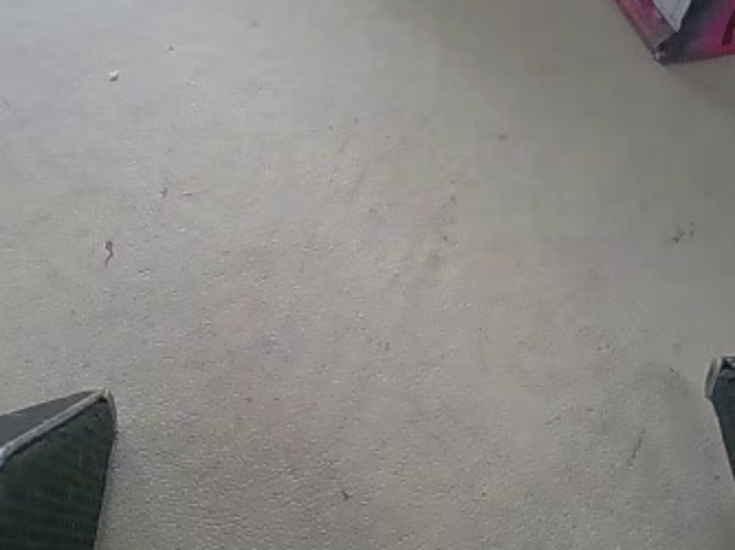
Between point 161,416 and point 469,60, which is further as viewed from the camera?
point 469,60

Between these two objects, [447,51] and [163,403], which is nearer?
[163,403]

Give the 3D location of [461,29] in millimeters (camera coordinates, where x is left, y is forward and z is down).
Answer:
(-16, 152, -41)

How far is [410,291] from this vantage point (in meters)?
0.119

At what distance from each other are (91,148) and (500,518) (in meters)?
0.078

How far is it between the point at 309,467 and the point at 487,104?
6.9cm

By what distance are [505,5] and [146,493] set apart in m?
0.105

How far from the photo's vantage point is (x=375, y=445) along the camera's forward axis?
10.6 centimetres

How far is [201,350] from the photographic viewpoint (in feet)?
0.364

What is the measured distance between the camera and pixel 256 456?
0.103m

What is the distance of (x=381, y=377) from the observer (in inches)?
4.38

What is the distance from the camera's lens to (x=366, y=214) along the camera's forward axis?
12.6cm

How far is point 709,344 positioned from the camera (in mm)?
120

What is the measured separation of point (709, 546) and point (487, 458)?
28mm

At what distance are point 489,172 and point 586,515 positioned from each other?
0.178 feet

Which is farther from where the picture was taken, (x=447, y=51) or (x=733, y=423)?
(x=447, y=51)

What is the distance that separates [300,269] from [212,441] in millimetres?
28

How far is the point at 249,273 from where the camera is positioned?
0.118 meters

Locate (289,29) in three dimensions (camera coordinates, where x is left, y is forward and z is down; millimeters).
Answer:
(13, 147, -40)

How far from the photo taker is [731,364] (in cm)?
9.5

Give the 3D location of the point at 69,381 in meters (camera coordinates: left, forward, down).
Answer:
(0.037, 0.107, 0.013)
